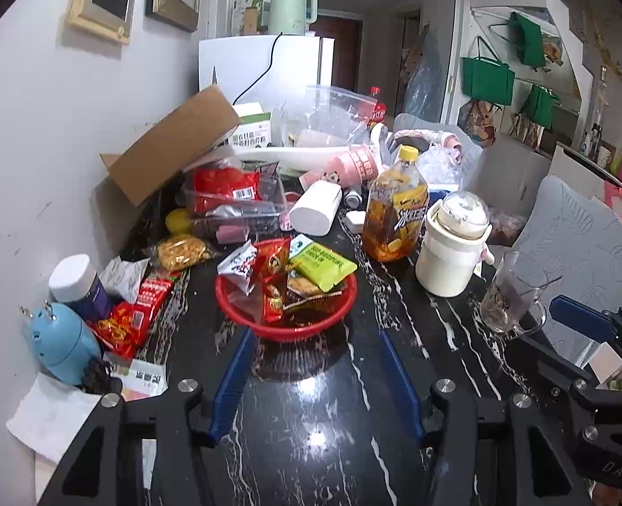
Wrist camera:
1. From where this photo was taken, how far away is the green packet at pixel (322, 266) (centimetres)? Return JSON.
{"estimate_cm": 33.8}
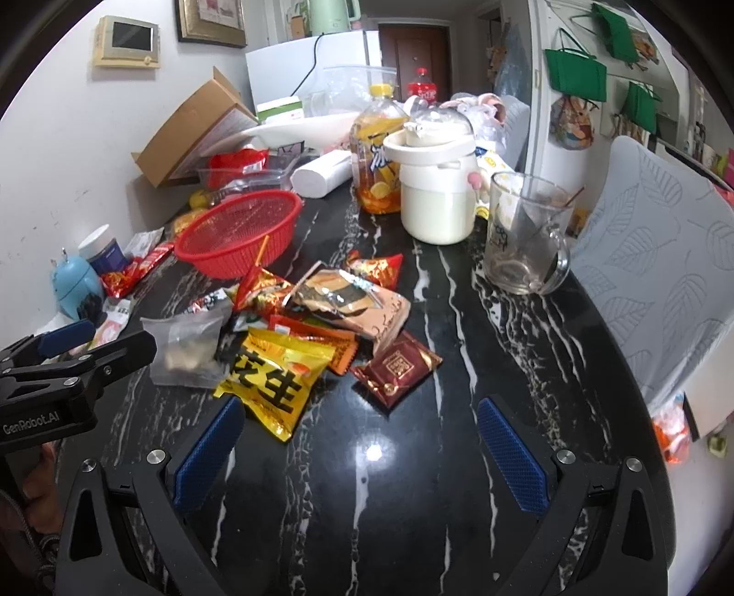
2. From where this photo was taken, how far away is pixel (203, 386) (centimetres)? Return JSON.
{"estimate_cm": 21.9}
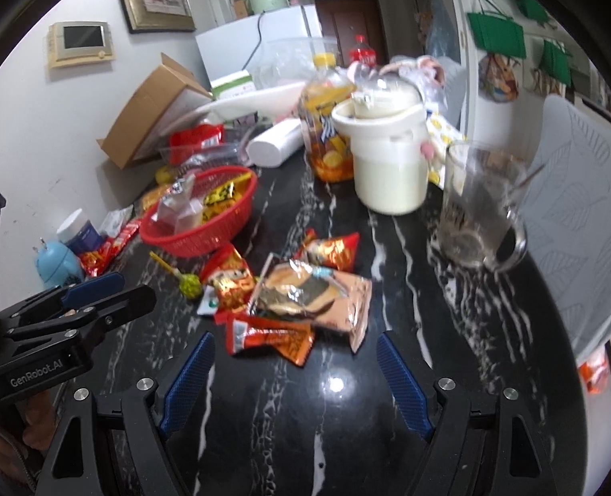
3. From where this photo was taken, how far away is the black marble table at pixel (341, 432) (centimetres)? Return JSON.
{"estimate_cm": 13.9}
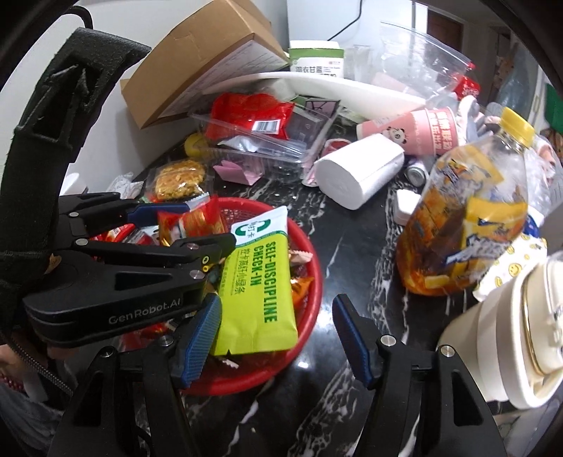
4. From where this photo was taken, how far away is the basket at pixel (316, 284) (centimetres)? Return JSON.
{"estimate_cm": 15.0}
